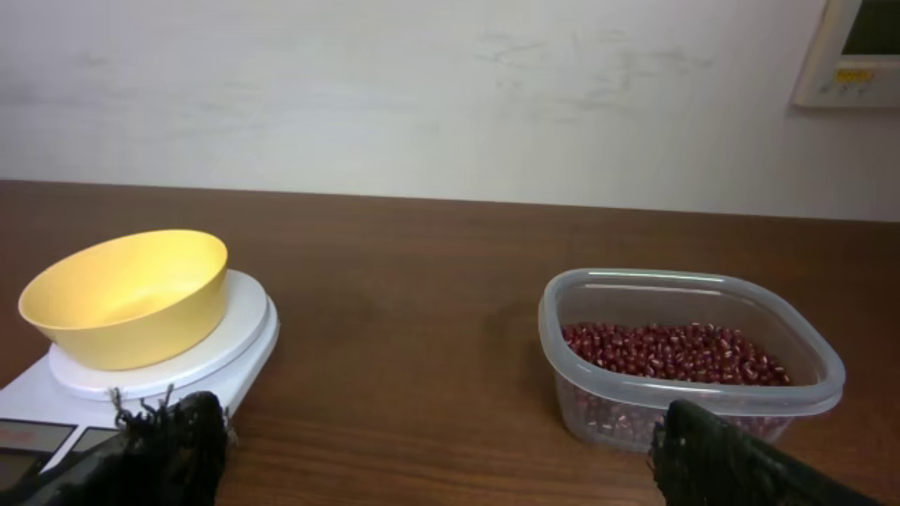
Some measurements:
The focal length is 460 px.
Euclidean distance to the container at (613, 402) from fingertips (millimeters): 188
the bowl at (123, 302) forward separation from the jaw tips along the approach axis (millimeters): 221
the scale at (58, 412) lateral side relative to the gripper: left
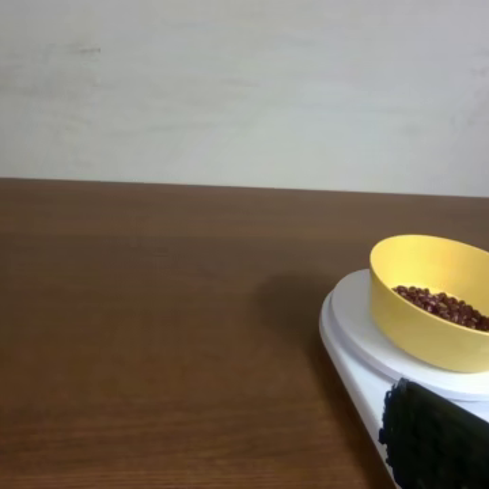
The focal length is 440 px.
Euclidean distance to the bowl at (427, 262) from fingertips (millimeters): 333
